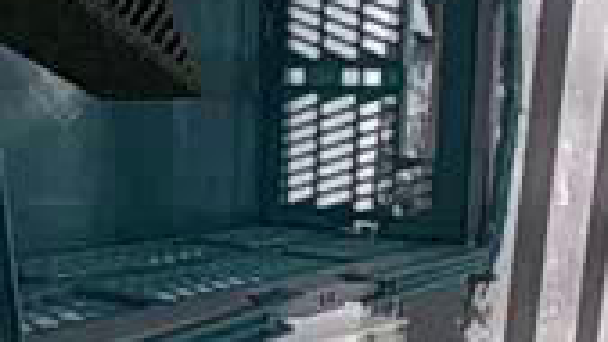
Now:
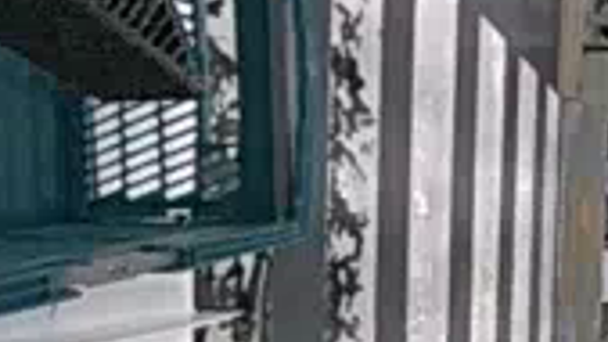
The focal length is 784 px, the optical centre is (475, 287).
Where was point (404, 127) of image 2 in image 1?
[553, 114]
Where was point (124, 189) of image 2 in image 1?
[314, 196]
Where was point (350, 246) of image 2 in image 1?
hidden
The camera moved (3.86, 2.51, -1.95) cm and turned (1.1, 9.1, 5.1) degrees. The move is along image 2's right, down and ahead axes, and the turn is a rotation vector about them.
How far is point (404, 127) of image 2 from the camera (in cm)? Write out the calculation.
Same point in image 1: (553, 114)
Lens distortion: small
With the camera's turn undone = (553, 114) rotated by (-1.1, -9.1, -5.1) degrees = (413, 129)
Shift in x = 413 - 404 = 9 px, too small to triangulate
Depth by eye ~ 306.5 cm
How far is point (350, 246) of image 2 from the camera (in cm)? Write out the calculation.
Same point in image 1: hidden, so can't triangulate
Depth by eye ~ 264.0 cm
